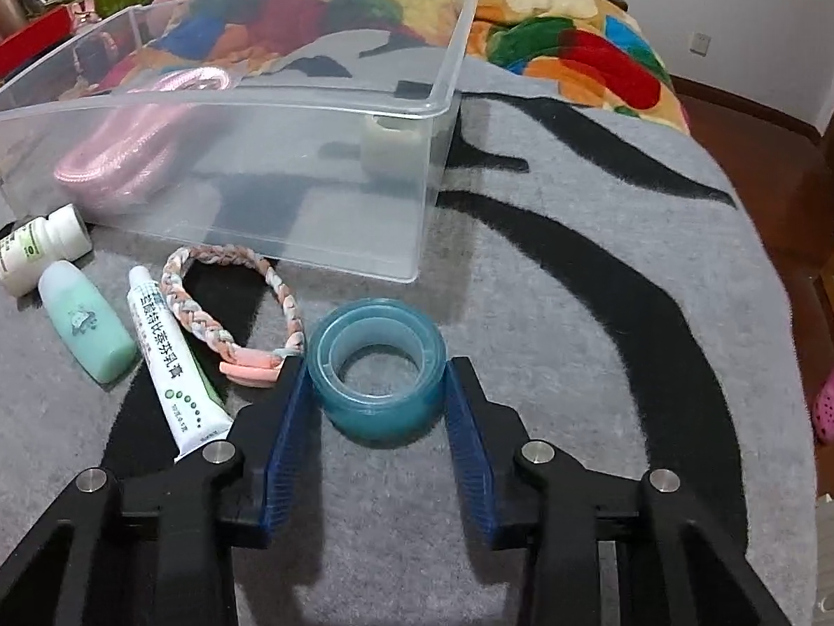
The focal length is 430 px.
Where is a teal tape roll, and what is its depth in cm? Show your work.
Location: (360, 325)
Endpoints: (376, 298), (376, 443)
Size in the image = 443 - 298 = 145 px
Physical size ≈ 4.3 cm
Distance = focal length × physical size / size in the image = 430 × 4.3 / 145 = 12.8 cm
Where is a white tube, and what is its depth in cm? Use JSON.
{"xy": [197, 417], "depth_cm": 11.3}
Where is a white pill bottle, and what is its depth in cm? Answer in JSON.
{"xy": [22, 256], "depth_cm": 14.8}
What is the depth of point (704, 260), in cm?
15.0
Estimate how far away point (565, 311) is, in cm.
14.1
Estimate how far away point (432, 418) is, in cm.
12.0
